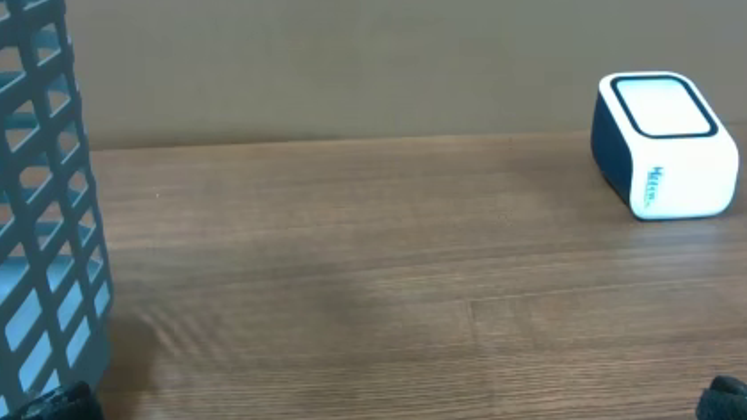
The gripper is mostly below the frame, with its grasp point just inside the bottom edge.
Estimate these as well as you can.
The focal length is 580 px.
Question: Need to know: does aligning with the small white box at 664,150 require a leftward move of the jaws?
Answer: no

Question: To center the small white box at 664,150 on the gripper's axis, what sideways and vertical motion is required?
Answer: Move the gripper 7.9 inches right and 3.4 inches down.

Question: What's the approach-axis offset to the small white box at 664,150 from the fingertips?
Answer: The small white box at 664,150: 13.9 inches.

